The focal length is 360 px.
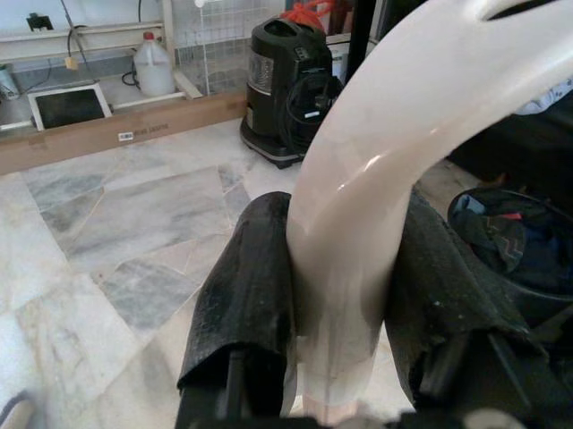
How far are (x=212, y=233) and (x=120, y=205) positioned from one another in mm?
318

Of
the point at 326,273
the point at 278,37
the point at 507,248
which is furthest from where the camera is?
the point at 278,37

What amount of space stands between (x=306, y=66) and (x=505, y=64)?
108.6 cm

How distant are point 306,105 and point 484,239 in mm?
658

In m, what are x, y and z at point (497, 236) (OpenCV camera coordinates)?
(0.420, 0.059, 0.740)

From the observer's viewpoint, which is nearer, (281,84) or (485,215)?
(485,215)

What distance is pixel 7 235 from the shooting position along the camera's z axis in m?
1.010

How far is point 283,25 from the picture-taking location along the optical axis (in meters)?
1.171

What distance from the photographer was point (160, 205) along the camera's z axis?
44.48 inches

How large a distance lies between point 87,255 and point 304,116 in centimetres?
75.3

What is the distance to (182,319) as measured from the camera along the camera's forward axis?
856 mm

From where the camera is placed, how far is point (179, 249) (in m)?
1.004

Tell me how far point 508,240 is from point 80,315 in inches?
37.61

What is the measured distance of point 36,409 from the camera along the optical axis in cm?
70.9

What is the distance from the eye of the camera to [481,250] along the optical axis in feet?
2.394

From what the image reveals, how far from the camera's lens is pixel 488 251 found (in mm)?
725

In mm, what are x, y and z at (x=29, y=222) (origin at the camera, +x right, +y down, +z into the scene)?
(-752, 43, 1050)

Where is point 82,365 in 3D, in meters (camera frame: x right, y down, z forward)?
(-0.440, 0.338, 0.770)

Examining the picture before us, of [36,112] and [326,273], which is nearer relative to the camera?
[326,273]

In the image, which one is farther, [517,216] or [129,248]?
[129,248]

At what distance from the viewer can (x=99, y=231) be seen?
1037 millimetres

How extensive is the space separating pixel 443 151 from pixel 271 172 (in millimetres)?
1193

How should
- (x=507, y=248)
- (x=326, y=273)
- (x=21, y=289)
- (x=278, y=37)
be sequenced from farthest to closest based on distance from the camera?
(x=278, y=37)
(x=21, y=289)
(x=507, y=248)
(x=326, y=273)
